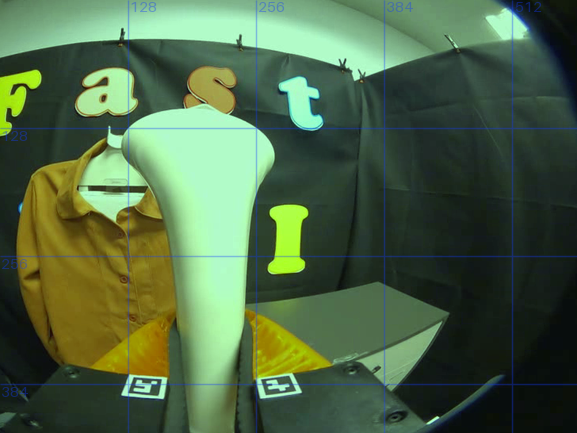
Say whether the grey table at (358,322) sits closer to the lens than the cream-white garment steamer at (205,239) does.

Nope

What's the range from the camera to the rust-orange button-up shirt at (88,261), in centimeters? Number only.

35.6

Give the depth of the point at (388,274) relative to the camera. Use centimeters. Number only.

110.0

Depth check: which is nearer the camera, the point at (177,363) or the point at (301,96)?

point at (177,363)

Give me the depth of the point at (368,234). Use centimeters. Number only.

117.6

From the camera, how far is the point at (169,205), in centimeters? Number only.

10.7

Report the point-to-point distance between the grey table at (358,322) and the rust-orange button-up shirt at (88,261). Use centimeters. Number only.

58.0

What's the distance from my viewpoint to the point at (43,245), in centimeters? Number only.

30.7

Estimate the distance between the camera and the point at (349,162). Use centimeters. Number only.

117.3

